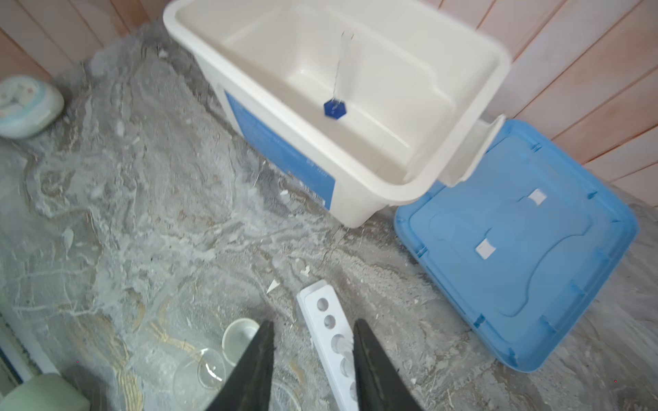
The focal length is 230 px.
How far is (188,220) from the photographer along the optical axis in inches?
13.45

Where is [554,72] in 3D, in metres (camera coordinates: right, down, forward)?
(0.375, -0.187, 0.354)

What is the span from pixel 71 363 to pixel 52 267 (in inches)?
4.84

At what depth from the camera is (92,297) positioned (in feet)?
0.980

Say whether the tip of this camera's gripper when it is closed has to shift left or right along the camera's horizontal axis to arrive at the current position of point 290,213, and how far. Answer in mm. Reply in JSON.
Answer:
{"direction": "left", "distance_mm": 33}

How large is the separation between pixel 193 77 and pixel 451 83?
0.446m

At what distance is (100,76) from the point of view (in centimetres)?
43.8

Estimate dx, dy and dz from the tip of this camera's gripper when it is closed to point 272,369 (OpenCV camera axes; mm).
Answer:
(-14, 10, -6)

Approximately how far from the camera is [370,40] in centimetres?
33.8

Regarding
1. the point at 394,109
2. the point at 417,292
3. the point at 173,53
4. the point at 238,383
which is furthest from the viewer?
the point at 173,53

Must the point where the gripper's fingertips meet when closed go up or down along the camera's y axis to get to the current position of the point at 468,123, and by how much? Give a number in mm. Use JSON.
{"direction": "up", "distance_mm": 116}

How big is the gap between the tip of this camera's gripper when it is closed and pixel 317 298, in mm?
178

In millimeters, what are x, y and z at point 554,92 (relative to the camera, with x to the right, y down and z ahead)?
(391, -164, 370)

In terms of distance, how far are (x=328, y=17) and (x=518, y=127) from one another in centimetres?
38.3

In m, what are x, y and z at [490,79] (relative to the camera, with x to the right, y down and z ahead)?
(0.180, -0.115, 0.232)

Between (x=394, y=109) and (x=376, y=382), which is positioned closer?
(x=376, y=382)

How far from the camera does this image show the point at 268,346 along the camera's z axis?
0.082 meters

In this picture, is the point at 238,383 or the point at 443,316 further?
the point at 443,316

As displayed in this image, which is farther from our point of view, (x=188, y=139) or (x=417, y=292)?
(x=188, y=139)

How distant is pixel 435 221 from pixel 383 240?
8.6cm

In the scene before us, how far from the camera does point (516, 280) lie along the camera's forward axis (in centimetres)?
32.4

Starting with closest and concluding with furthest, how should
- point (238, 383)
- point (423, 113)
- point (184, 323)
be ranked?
point (238, 383), point (184, 323), point (423, 113)

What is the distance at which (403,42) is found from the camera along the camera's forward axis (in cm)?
31.1

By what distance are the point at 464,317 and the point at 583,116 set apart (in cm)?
36.6

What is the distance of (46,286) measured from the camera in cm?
30.1

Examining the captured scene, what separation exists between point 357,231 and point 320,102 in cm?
23.8

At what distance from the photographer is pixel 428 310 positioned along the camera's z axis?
31.0cm
